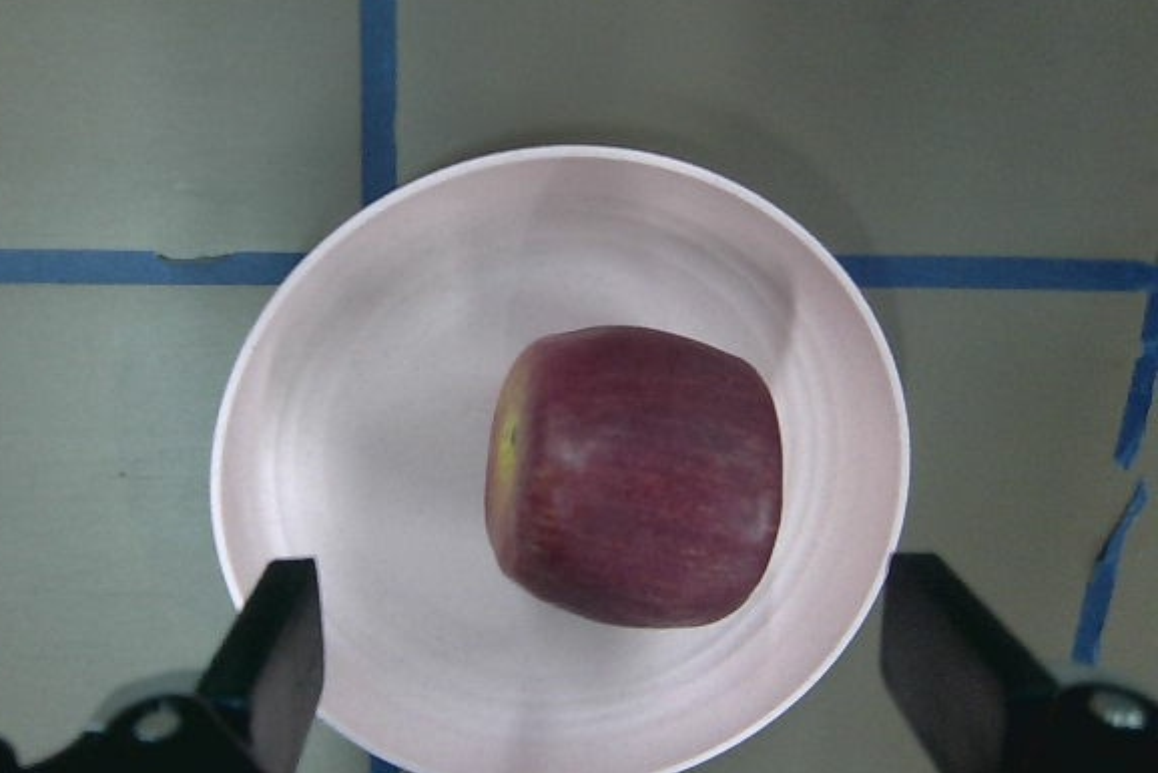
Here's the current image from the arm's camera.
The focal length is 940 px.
Q: Can you estimate how wide the apple at column 633, row 476 actually is? I need it in mm. Digits only.
A: 75
Q: Length of the straight line joining the apple at column 633, row 476 and the bowl at column 380, row 352? I need it in mm. Digits only.
A: 97
Q: Farther one, the bowl at column 380, row 352 or the apple at column 633, row 476?
A: bowl
